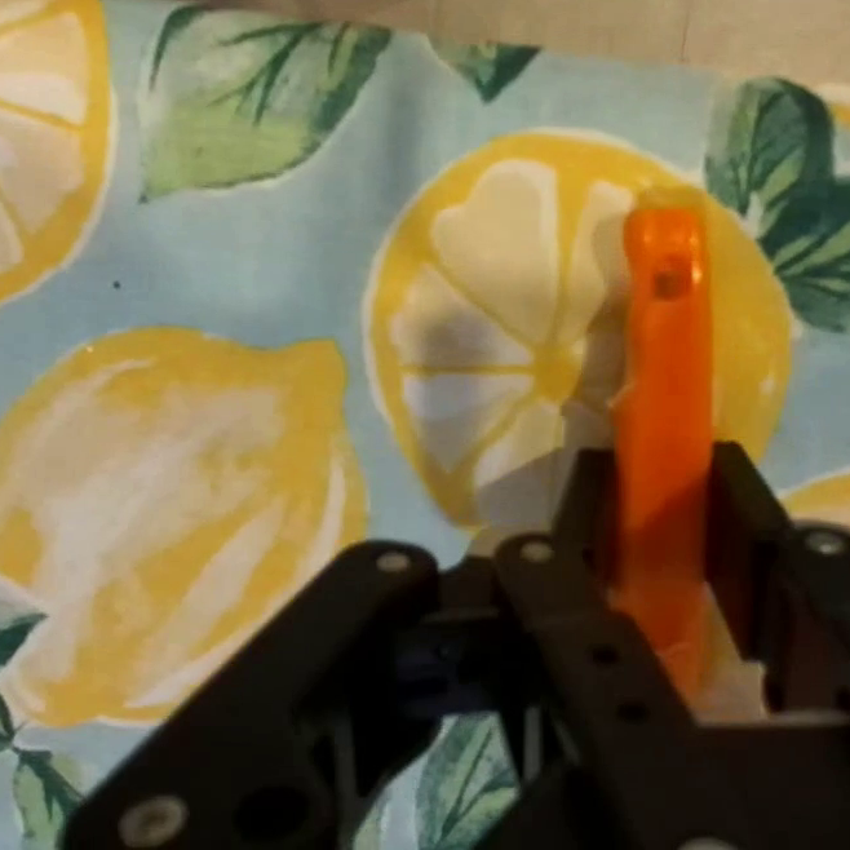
If the robot grabbed at the view's centre and missed the lemon cloth at x=144, y=277, which way should the next attempt move, left or right? Return JSON. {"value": "left"}
Sweeping your eyes across from the left edge, would the slim orange handle be seen before or after the midpoint? Return JSON. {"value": "after"}
